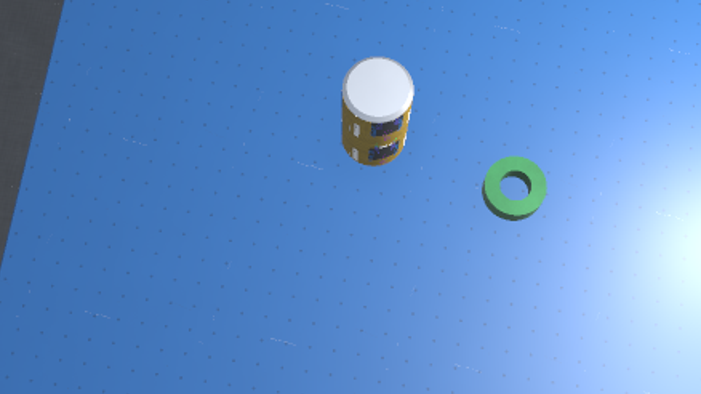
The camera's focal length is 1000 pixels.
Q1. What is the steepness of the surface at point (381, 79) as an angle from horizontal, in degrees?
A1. 0

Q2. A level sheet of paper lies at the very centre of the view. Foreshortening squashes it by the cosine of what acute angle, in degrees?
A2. 19

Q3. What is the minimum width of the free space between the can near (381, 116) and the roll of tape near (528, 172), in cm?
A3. 8.9

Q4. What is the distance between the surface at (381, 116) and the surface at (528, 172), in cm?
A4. 18.5

